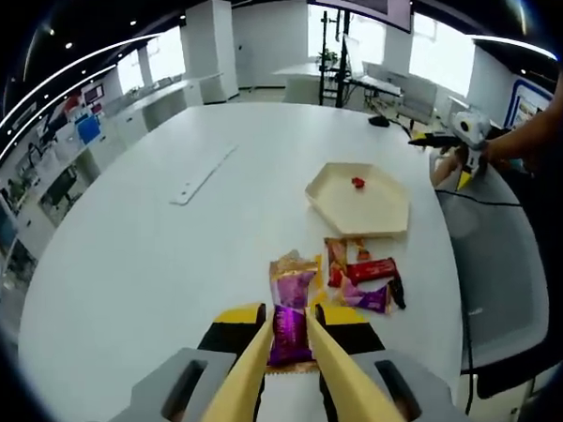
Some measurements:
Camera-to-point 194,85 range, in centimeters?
239.5 centimetres
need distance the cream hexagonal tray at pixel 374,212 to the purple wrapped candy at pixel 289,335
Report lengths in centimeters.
32.2 centimetres
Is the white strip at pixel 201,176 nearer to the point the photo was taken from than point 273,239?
no
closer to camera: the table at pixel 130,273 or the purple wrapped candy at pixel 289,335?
the purple wrapped candy
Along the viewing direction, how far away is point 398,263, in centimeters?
28.1 centimetres
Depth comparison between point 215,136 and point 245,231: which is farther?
point 215,136
